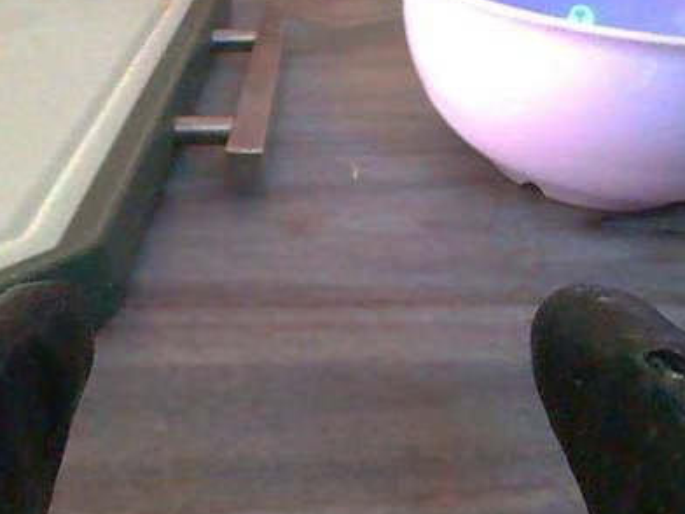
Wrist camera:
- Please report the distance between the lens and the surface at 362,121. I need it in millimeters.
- Around 265 mm.
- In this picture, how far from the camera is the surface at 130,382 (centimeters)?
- Roughly 15.5 cm.
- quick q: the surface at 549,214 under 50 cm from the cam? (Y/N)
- Y
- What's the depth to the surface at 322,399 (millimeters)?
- The depth is 156 mm.
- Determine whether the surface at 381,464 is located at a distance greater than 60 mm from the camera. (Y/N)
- Y
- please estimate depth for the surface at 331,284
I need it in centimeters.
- It's roughly 18.8 cm from the lens.
